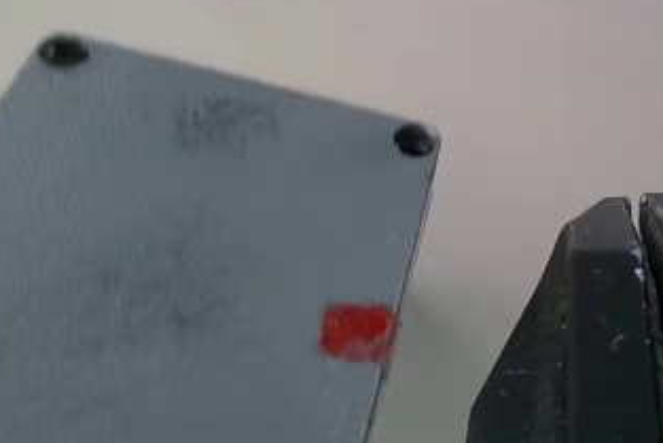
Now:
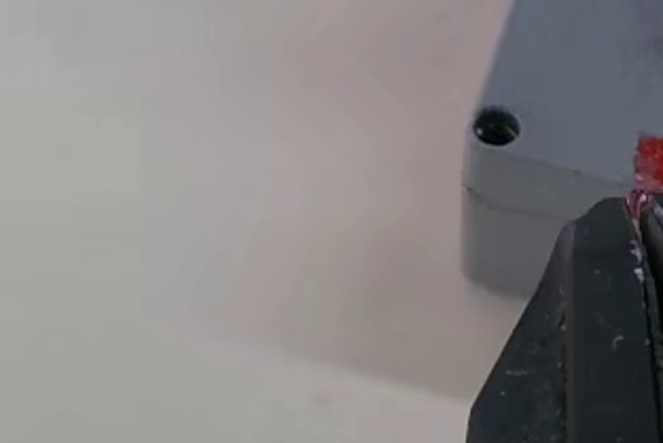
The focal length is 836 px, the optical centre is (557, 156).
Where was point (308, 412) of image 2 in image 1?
out of view
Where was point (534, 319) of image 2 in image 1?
on the gripper
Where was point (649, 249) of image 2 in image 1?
on the gripper
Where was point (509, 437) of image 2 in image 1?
on the gripper
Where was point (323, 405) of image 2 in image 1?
out of view
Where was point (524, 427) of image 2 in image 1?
on the gripper
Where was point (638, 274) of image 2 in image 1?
on the gripper
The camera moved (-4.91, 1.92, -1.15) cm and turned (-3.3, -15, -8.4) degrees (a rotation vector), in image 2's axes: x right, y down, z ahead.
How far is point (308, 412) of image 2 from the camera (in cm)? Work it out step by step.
Match in image 1: out of view, so can't triangulate
Estimated depth ≈ 16.4 cm
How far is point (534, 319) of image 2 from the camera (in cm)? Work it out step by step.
Match in image 1: it moves with the camera, so can't triangulate
Estimated depth ≈ 7.4 cm
